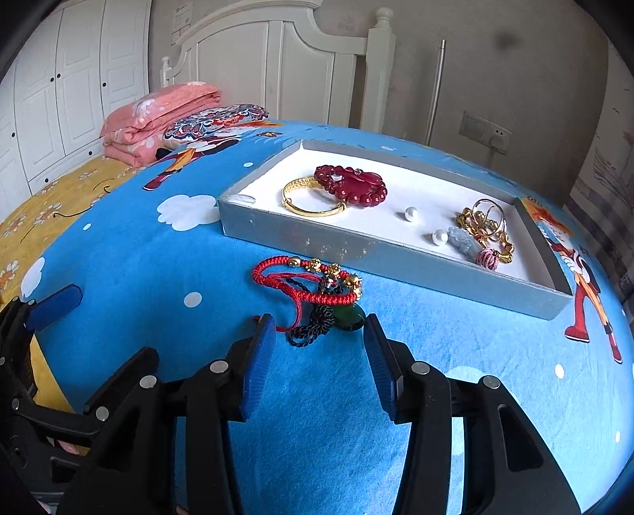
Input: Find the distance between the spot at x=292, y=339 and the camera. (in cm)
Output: 12.6
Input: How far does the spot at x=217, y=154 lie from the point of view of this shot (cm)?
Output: 32.8
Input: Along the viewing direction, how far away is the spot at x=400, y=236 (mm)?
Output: 196
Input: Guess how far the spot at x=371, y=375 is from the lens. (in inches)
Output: 4.5
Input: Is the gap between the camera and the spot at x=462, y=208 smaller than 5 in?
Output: No
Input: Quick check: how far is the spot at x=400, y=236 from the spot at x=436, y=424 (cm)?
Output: 16.5
